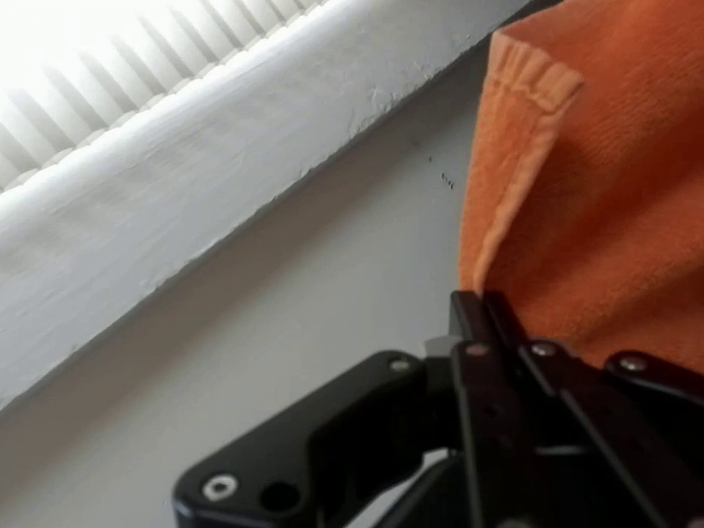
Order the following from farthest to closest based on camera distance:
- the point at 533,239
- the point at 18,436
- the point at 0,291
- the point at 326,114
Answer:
the point at 326,114
the point at 18,436
the point at 0,291
the point at 533,239

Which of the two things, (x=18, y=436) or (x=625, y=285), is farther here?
(x=18, y=436)

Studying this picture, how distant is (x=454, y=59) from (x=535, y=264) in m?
0.37

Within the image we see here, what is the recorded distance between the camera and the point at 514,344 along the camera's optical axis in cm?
13.0

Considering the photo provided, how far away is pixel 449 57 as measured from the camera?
1.629 ft

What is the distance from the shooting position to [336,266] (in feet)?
1.51

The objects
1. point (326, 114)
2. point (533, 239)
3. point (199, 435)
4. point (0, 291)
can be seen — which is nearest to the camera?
point (533, 239)

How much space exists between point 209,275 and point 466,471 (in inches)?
14.13

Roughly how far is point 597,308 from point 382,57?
35.1cm

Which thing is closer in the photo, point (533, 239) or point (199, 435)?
point (533, 239)

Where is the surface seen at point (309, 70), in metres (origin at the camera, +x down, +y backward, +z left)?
(-0.155, -0.432, 0.034)

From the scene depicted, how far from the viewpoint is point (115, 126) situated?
13.99 inches

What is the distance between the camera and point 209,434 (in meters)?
0.40

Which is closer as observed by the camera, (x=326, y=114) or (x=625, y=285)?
(x=625, y=285)

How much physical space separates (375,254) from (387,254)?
0.01 meters

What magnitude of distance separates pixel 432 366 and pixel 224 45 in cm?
32.9

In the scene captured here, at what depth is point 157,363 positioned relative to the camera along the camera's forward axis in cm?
39.3

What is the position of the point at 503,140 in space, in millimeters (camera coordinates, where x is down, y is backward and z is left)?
(-36, -156, -45)

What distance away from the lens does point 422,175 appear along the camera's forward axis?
508 millimetres

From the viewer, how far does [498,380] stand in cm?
10.7

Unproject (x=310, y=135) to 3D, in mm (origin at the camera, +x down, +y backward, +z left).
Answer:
(-102, -428, 33)

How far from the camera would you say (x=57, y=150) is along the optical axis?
0.33 meters

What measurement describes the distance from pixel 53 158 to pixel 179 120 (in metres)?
0.08
